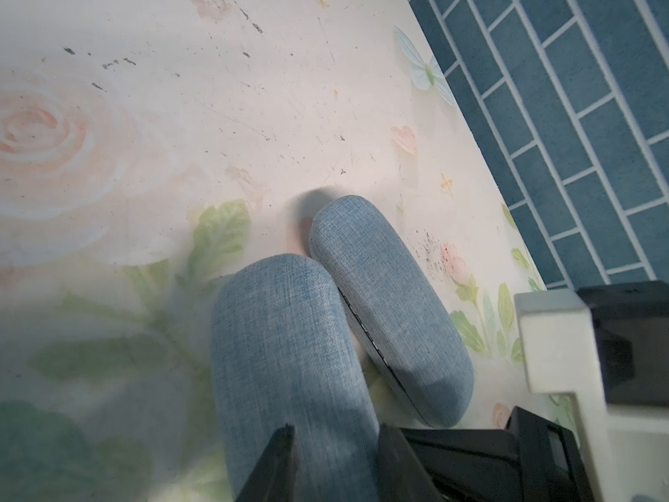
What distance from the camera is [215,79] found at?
200 mm

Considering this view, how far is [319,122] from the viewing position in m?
0.245

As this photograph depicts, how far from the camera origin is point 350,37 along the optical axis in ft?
1.006

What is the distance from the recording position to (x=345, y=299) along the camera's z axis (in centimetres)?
17.6

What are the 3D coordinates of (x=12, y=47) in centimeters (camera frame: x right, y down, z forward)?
(-15.2, -9.0, 14.4)

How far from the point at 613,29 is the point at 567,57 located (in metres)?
0.041

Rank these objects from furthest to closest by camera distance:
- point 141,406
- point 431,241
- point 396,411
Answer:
point 431,241, point 396,411, point 141,406

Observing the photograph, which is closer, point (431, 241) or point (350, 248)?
point (350, 248)

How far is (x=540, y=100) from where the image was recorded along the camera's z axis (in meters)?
0.396

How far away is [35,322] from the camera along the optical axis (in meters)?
0.117

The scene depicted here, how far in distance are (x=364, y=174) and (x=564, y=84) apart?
0.315 meters

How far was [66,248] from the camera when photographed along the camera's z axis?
0.427 feet

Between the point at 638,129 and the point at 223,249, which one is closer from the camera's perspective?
the point at 223,249

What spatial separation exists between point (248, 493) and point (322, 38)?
0.319 metres

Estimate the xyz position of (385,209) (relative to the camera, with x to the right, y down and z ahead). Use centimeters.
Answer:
(4.4, -3.3, 25.9)

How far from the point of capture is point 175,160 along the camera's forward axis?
6.67 inches

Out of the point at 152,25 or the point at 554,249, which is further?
the point at 554,249

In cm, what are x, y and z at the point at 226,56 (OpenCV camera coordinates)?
(-7.5, -12.6, 21.1)

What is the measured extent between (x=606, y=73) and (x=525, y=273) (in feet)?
0.757

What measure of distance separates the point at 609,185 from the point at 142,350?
509mm

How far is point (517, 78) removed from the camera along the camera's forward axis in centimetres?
40.8

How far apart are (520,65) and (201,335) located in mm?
485

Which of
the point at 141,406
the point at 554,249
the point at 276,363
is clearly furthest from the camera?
the point at 554,249
